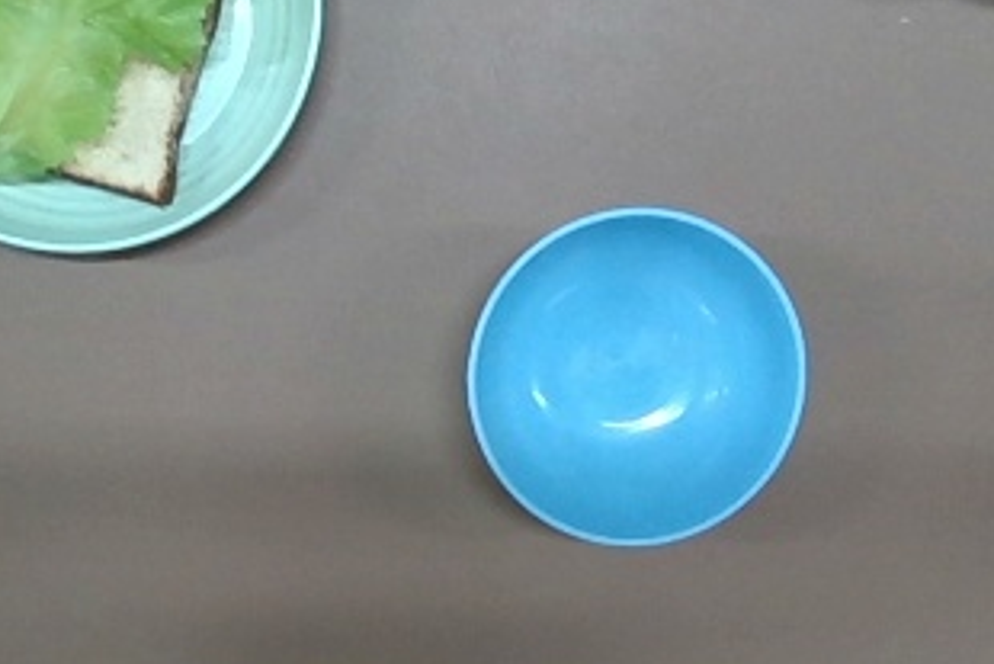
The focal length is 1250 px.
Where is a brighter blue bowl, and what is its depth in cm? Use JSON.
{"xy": [639, 357], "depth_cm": 53.0}
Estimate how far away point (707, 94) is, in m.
0.528
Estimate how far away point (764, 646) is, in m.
0.568
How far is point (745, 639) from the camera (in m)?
0.567
